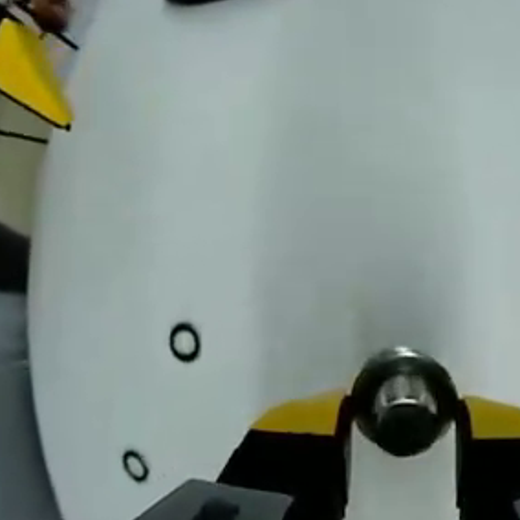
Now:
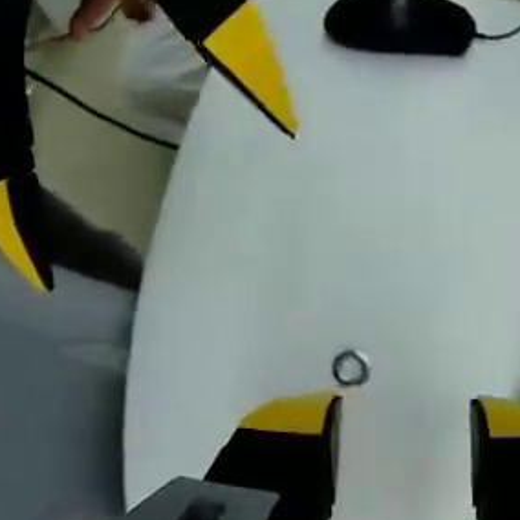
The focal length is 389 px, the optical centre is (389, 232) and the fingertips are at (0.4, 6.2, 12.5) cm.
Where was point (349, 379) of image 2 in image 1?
[189, 353]
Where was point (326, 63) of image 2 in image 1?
[166, 26]
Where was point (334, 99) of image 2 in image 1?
[175, 64]
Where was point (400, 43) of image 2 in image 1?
out of view
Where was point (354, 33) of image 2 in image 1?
out of view
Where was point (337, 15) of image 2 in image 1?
out of view
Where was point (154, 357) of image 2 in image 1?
[60, 358]
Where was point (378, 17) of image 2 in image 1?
out of view
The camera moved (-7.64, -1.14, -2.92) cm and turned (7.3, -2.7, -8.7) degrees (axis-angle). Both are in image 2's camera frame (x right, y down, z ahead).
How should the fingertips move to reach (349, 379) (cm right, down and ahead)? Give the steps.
In image 1: (189, 353)
Lens distortion: too large to triangulate
Depth ≈ 18.7 cm
Right of the camera ≈ -2.0 cm
Down from the camera ≈ 7.5 cm
From the fingertips = (right, down, depth) - fingertips = (-2.0, 7.5, 18.7) - (0.4, 6.2, 12.5) = (-2.4, 1.3, 6.2) cm
Between the fingers? no
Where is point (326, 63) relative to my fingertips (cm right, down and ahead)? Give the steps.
In image 1: (166, 26)
Lens distortion: too large to triangulate
Depth ≈ 26.0 cm
Right of the camera ≈ -4.5 cm
Down from the camera ≈ -12.3 cm
From the fingertips = (right, down, depth) - fingertips = (-4.5, -12.3, 26.0) - (0.4, 6.2, 12.5) = (-4.9, -18.5, 13.5) cm
Between the fingers? no
